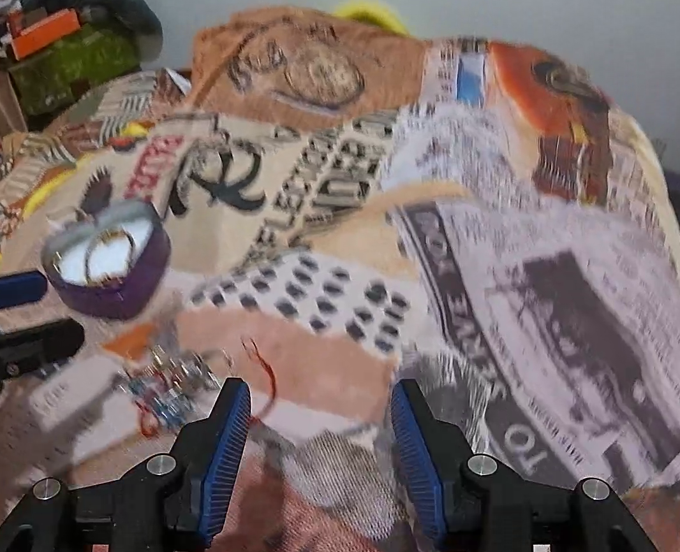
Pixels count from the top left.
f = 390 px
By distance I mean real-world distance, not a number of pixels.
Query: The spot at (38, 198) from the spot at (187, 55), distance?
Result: 1354mm.
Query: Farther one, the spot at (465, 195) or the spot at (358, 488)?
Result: The spot at (465, 195).
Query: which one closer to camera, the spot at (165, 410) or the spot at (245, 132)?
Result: The spot at (165, 410).
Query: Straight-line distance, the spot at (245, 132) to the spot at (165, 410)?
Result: 439mm.
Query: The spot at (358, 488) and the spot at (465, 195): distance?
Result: 212mm.
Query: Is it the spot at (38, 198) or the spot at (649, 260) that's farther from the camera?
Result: The spot at (38, 198).
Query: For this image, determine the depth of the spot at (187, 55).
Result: 1441mm.
